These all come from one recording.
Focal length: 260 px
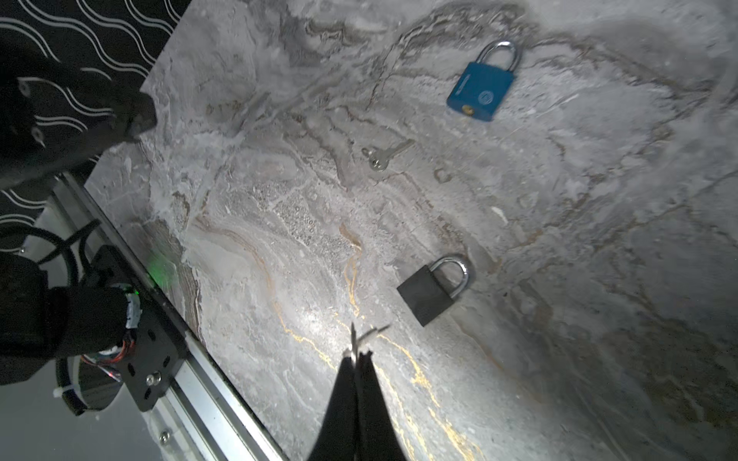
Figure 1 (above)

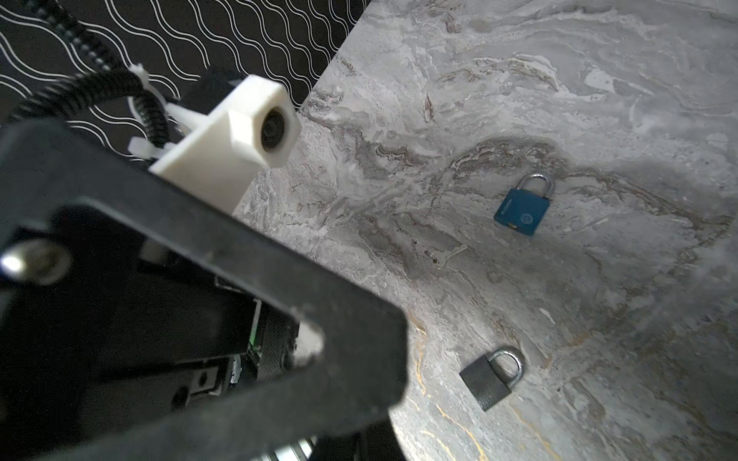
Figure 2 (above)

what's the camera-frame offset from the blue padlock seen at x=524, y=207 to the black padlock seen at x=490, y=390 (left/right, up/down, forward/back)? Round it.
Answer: left: 5 centimeters, then down: 15 centimeters, then back: 4 centimeters
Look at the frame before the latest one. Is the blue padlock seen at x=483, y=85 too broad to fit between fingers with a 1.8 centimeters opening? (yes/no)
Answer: yes
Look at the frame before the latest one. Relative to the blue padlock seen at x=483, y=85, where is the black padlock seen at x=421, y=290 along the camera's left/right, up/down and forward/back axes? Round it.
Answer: left: 5 centimeters, then down: 15 centimeters, then back: 1 centimeter
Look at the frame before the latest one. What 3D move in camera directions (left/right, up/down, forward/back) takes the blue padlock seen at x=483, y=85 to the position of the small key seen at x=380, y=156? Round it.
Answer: left: 8 centimeters, then down: 4 centimeters, then forward: 3 centimeters
